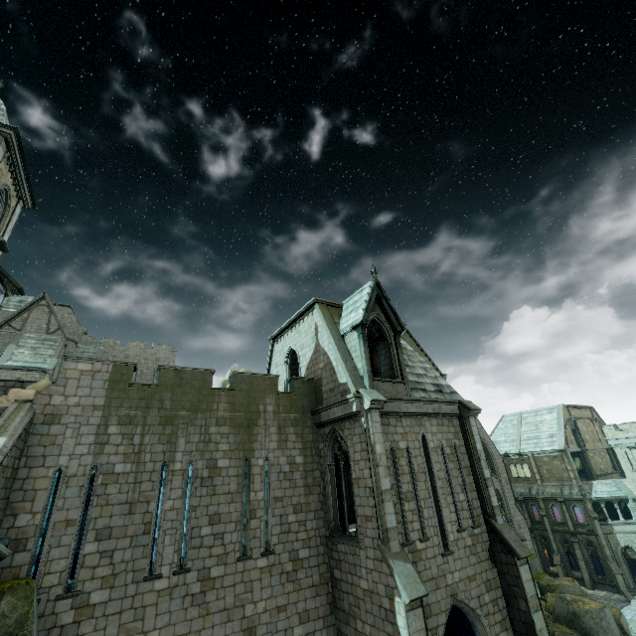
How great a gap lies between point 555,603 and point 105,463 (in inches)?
1005

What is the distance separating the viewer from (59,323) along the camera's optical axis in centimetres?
3950

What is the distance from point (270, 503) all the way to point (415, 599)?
6249mm

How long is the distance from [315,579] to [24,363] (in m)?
38.9

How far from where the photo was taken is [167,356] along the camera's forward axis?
47875 mm

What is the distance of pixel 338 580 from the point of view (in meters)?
13.0

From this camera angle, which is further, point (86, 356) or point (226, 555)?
point (86, 356)

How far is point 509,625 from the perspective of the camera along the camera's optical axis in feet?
43.4

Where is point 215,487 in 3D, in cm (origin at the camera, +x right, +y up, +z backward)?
(-412, -678, -1273)

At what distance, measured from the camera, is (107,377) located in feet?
40.6

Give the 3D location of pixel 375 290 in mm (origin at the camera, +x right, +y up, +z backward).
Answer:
(3041, 1454, -16922)

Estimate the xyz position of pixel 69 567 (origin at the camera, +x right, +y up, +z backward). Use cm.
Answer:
(-767, -770, -980)

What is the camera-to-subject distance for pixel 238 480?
13273 millimetres

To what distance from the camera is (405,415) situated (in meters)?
15.0

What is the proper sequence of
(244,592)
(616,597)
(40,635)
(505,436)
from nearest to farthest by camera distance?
1. (40,635)
2. (244,592)
3. (616,597)
4. (505,436)

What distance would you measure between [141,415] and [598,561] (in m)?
55.4

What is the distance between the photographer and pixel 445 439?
15773 mm

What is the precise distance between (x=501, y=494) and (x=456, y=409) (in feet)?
103

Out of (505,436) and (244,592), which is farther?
(505,436)

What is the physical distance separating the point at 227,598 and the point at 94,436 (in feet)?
24.6

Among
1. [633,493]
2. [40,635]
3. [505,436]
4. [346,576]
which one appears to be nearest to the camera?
[40,635]

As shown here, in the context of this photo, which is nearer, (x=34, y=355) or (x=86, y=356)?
(x=34, y=355)

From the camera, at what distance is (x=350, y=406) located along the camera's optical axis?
1384 cm
